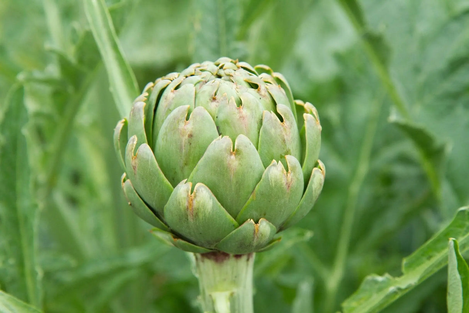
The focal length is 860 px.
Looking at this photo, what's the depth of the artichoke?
About 387 millimetres
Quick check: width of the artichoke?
About 95 millimetres
